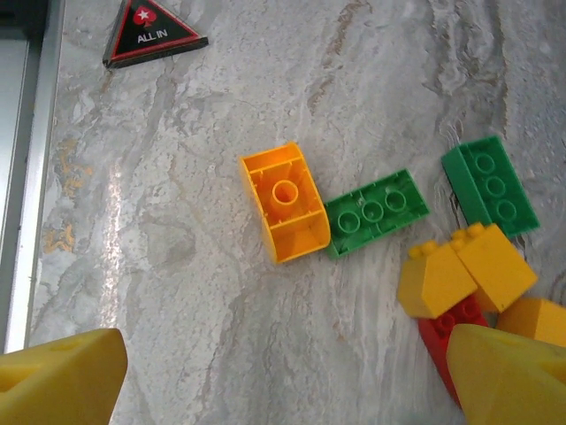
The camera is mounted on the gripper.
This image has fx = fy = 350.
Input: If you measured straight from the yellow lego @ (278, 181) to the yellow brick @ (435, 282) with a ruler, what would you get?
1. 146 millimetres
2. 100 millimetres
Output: 2
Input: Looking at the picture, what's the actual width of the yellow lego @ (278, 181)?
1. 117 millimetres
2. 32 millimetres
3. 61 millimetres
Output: 2
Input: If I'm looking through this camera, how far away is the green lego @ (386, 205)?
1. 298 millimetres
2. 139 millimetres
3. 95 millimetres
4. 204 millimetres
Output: 4
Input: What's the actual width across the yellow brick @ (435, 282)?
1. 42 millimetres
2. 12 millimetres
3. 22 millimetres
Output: 1
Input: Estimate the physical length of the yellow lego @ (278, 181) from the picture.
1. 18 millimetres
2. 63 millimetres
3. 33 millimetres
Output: 2
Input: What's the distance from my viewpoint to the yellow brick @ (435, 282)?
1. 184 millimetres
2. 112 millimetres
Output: 1
